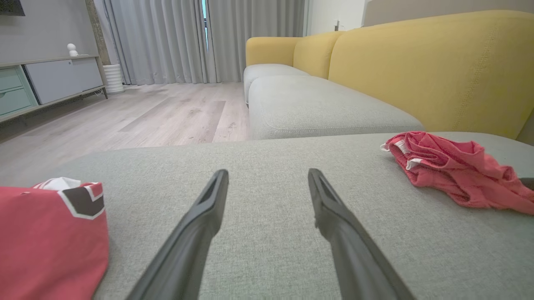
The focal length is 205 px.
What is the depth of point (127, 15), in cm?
285.9
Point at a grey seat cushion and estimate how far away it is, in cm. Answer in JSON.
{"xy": [271, 266], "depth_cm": 17.6}
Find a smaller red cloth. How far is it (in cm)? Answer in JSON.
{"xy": [455, 175], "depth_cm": 22.8}
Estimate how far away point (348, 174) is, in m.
0.291
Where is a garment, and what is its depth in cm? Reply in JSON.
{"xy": [46, 241], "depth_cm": 13.6}
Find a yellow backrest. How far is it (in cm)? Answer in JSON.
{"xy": [425, 66], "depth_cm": 70.2}
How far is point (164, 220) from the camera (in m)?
0.221
